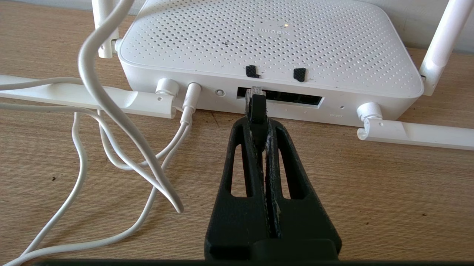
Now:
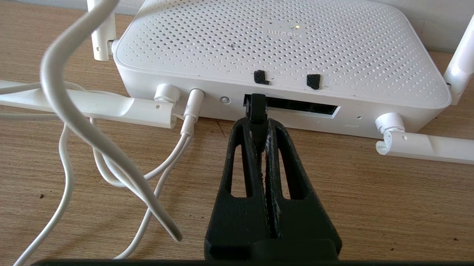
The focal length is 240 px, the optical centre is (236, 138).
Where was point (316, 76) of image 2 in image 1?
[301, 70]
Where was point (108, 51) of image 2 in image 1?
[111, 49]
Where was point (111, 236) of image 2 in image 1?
[117, 213]
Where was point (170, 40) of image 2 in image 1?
[169, 39]
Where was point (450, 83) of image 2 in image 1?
[425, 75]
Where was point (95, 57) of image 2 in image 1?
[100, 55]
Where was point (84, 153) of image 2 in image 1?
[90, 141]
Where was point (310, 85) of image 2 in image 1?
[297, 78]
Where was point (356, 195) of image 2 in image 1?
[337, 178]
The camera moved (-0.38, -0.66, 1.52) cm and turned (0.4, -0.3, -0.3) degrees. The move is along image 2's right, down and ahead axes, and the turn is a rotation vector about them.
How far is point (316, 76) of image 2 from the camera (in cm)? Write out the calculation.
Same point in image 1: (301, 70)
Lens distortion: small
Corrected for the turn = (301, 70) rotated by (-0.4, 0.3, 0.3) degrees = (303, 72)
Disparity in x = 303 − 316 = -13 px
Pixels from centre = 303 − 236 = 67 px
Depth = (focal length × move right − pixels from centre × move ahead) / disparity = (240 × (-0.38) − 67 × 1.52) / (-13) = (-91.2 − 101.84) / (-13) = -193.04 / (-13) = 14.8 cm
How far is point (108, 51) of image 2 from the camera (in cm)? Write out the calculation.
Same point in image 1: (111, 49)
Lens distortion: small
Corrected for the turn = (111, 49) rotated by (-0.4, 0.3, 0.3) degrees = (113, 50)
Disparity in x = 113 − 108 = 5 px, too small to triangulate
Depth ≈ 16.4 cm
